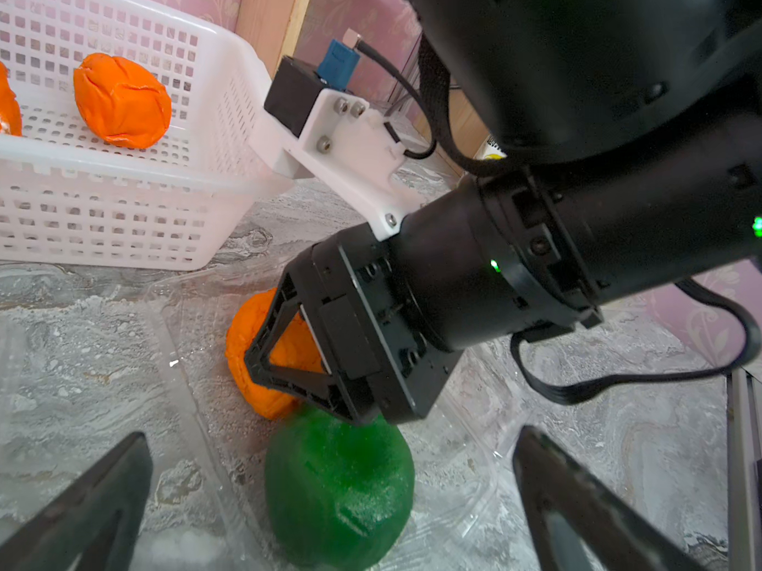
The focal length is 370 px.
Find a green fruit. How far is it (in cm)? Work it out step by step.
Pixel: (340, 471)
Edge pixels: (265, 483), (412, 497)
Span in the image = √((412 - 265)² + (497 - 483)²) = 148 px
True span ≈ 6.4 cm
Depth = focal length · true span / span in the image = 370 · 6.4 / 148 = 16.0 cm
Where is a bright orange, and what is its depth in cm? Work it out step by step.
Pixel: (124, 102)
Edge pixels: (94, 132), (146, 70)
Span in the image = √((146 - 94)² + (132 - 70)²) = 81 px
True span ≈ 6.7 cm
Depth = focal length · true span / span in the image = 370 · 6.7 / 81 = 30.6 cm
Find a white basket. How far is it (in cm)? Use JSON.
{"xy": [47, 196], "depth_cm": 18.7}
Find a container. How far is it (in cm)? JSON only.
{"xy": [193, 304], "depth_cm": 26.0}
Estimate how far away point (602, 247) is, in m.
0.10
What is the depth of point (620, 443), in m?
0.33
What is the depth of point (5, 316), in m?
0.21
